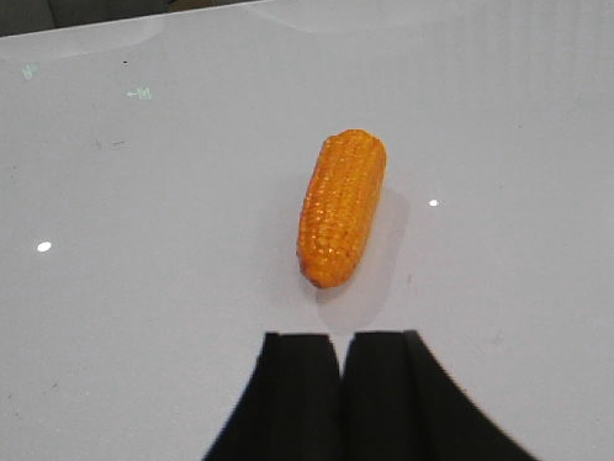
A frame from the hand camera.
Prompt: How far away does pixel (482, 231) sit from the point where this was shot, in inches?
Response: 14.8 in.

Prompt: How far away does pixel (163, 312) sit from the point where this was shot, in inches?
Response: 14.5 in.

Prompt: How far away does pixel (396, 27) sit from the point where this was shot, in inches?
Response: 26.5 in.

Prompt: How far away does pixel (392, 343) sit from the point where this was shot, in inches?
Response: 4.2 in.

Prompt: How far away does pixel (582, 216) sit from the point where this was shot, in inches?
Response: 14.6 in.

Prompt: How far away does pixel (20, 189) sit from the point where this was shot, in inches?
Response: 20.2 in.

